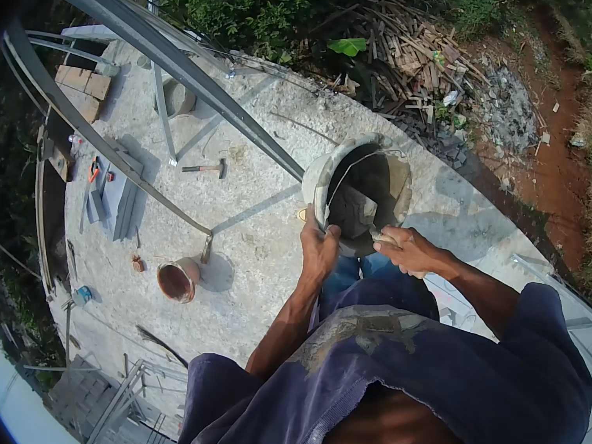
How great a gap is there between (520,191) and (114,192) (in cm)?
966.3

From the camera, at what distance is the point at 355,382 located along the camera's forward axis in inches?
6.90

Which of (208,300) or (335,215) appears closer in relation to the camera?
(335,215)

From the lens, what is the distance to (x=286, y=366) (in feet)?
0.929

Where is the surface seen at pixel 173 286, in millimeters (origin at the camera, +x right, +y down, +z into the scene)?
(-842, 424, 1444)

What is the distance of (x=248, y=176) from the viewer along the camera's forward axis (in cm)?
130.4

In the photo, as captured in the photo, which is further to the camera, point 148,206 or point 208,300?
point 208,300

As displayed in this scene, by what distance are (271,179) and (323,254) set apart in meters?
0.961

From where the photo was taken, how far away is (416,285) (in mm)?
528

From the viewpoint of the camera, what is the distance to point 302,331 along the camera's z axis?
0.383 metres

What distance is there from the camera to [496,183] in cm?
553.3

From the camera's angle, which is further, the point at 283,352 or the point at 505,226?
the point at 505,226

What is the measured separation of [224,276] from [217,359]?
4.256 feet

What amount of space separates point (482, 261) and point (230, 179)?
68.49 inches

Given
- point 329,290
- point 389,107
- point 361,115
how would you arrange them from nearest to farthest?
point 329,290 < point 361,115 < point 389,107

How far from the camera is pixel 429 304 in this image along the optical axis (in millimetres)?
480

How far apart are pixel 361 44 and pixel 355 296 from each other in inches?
140.55

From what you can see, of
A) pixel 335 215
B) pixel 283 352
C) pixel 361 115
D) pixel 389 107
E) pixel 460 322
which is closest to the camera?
pixel 283 352

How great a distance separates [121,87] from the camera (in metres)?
1.182

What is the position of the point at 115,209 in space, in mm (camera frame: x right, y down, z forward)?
(-1239, -94, 1304)

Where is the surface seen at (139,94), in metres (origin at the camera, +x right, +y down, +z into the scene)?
(-1.090, -0.859, 1.216)

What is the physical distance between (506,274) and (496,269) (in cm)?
14.8

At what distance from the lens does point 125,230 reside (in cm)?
150.3
